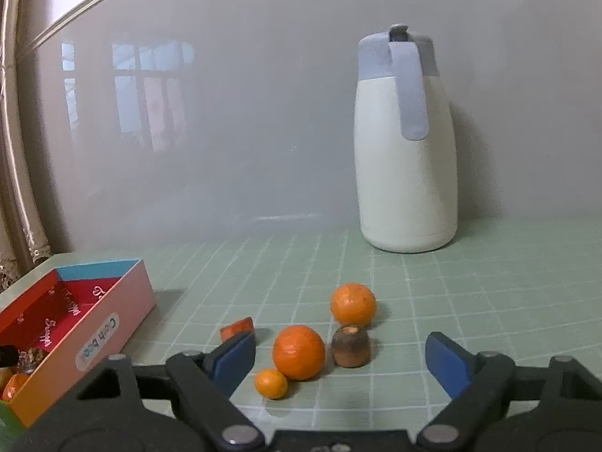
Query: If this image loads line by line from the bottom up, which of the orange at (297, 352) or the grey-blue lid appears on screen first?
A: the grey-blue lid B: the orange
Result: B
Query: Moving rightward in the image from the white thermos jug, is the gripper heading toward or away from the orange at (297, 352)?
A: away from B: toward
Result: A
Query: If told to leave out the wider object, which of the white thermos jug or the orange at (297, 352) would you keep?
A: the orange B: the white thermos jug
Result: A
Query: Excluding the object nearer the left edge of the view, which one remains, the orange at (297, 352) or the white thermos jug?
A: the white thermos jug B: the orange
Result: A
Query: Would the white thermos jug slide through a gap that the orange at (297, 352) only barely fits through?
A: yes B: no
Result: B
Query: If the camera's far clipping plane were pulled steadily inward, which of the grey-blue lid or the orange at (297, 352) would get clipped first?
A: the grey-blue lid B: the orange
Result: A
